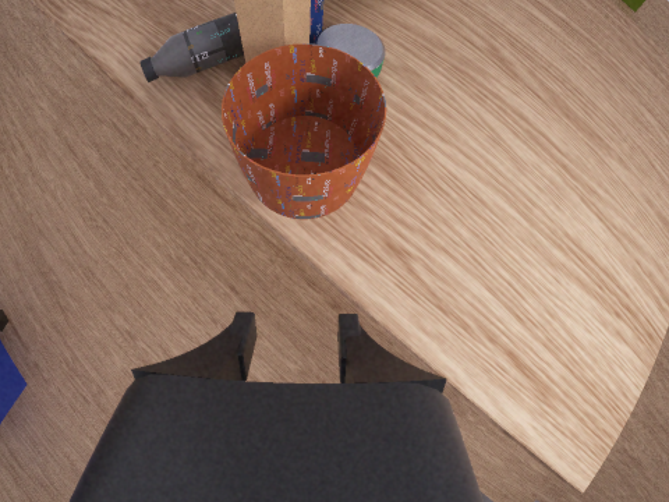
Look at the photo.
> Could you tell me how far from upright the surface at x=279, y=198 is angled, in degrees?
~3°
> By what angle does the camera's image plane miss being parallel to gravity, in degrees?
~77°
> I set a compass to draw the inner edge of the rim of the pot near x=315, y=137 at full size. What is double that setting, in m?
~0.127 metres
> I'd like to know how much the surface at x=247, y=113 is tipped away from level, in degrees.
~88°
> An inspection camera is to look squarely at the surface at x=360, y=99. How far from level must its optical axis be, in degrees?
~2°
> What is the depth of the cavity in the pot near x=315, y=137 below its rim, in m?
~0.109 metres
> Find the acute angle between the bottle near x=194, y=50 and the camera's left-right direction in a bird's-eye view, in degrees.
~25°
